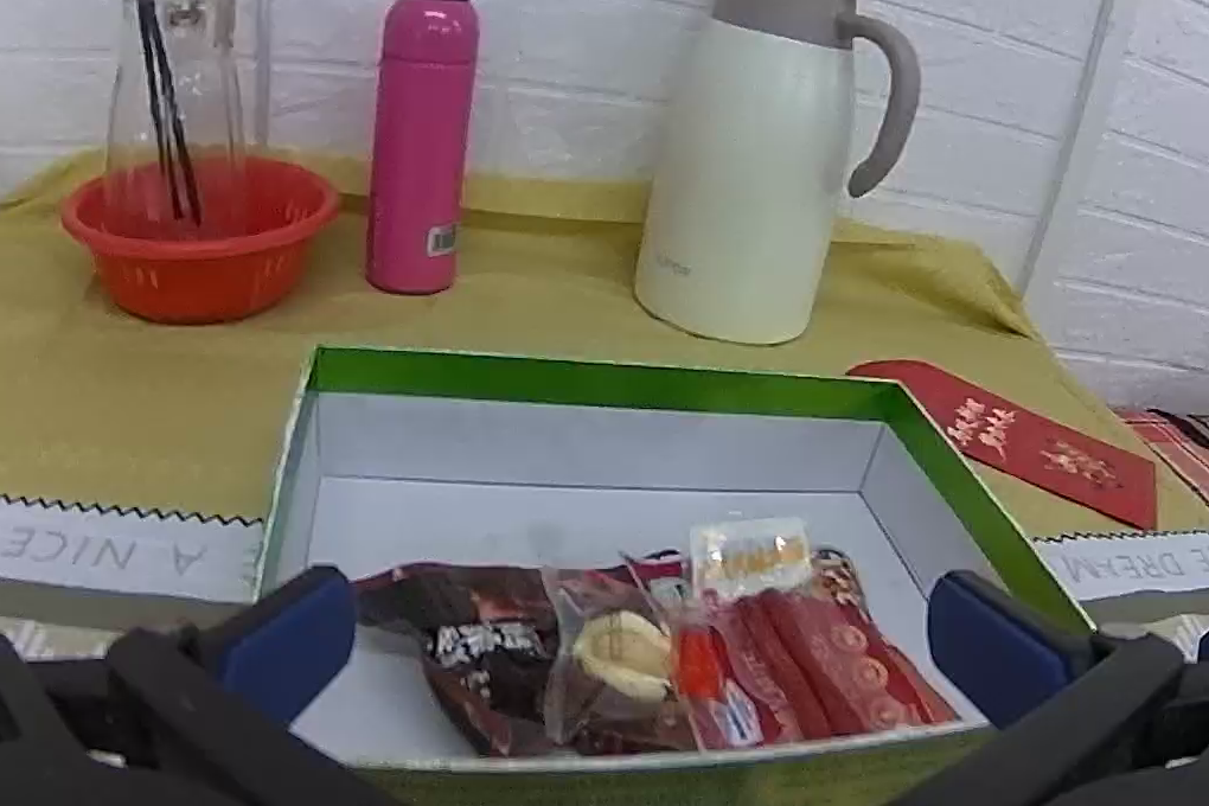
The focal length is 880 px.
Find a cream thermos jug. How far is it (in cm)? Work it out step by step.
Position in the image: (756, 138)
Edges: (665, 126), (880, 179)
Apparent size = √((880 - 665)² + (179 - 126)²) = 221 px
Physical size ≈ 15.2 cm
Distance from the camera = focal length × physical size / apparent size = 880 × 15.2 / 221 = 60.5 cm
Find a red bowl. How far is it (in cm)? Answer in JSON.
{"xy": [230, 276], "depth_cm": 48.2}
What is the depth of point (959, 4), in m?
0.658
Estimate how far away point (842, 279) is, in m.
0.724
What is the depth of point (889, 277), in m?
0.732
